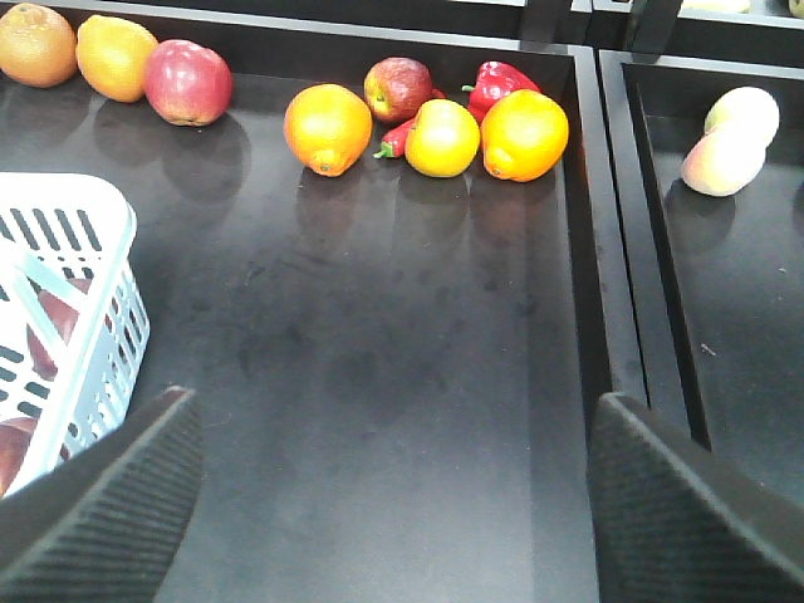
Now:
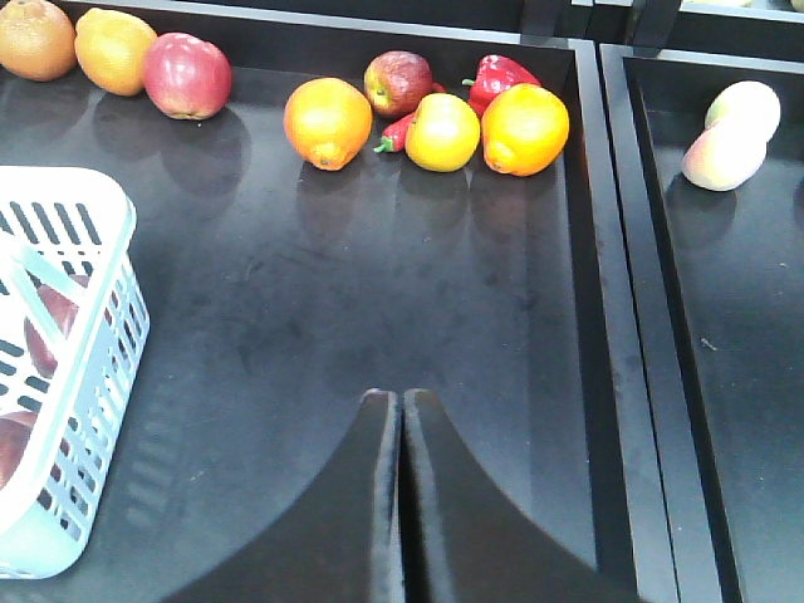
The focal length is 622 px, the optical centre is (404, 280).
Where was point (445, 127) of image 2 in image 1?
[444, 133]
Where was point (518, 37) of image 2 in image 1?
[517, 43]
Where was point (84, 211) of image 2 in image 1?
[85, 217]
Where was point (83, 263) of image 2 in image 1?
[83, 269]
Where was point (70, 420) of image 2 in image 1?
[70, 426]
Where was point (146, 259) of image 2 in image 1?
[146, 265]
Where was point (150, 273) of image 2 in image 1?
[150, 279]
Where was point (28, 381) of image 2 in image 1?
[28, 387]
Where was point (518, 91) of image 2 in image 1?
[517, 97]
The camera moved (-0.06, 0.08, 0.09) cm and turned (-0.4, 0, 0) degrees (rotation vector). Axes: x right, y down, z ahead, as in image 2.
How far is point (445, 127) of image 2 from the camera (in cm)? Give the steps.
Same point in image 1: (444, 133)
Lens distortion: small
Without the rotation = (444, 133) rotated by (0.4, 0, 0) degrees = (444, 128)
Parallax in x = 444 - 445 = -1 px, too small to triangulate
Depth by eye ≈ 64.0 cm
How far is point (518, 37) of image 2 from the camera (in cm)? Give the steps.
Same point in image 1: (517, 43)
Lens distortion: small
Without the rotation = (517, 43) rotated by (0.4, 0, 0) degrees = (517, 38)
Parallax in x = 517 - 518 = -1 px, too small to triangulate
Depth by eye ≈ 75.0 cm
